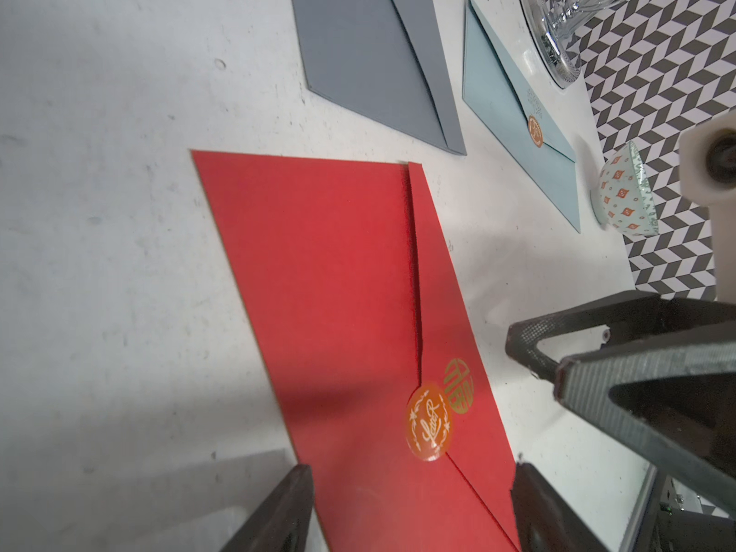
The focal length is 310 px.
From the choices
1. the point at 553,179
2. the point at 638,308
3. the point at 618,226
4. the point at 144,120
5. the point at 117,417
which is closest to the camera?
the point at 117,417

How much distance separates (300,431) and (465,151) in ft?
0.641

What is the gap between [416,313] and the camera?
5.82 inches

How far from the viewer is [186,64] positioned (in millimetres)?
110

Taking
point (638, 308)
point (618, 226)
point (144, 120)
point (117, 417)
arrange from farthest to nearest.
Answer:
point (618, 226) → point (638, 308) → point (144, 120) → point (117, 417)

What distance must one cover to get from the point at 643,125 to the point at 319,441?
719 mm

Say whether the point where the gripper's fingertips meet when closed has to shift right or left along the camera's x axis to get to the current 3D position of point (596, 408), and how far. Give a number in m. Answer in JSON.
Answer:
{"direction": "right", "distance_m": 0.064}

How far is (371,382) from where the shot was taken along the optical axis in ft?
0.403

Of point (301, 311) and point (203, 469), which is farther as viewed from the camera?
point (301, 311)

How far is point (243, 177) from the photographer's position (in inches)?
4.42

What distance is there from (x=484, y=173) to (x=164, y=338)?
0.704ft

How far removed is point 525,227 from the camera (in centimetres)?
24.8

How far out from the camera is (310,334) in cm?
11.2

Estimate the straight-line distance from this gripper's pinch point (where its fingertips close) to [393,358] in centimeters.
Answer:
4.7

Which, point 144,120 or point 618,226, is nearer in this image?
point 144,120

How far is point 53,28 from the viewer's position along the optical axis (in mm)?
92

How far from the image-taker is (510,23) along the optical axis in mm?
335

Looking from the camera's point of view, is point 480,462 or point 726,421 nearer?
point 726,421

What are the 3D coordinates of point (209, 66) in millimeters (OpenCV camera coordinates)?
(-52, -66, 115)

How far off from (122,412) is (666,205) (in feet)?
2.365

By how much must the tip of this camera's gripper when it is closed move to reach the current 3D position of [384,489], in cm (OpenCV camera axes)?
(-0.3, 2.1, 2.3)

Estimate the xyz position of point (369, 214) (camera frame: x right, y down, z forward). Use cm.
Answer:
(0.2, -2.6, 14.4)

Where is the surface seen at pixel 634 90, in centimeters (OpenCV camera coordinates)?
(47.7, -31.2, 53.1)

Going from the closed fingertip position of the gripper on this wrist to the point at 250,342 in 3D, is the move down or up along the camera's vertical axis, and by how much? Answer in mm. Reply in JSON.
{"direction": "up", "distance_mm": 36}

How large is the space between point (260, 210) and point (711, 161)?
177 millimetres

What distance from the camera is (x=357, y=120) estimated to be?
6.10 inches

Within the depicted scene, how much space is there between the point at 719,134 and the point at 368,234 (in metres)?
0.143
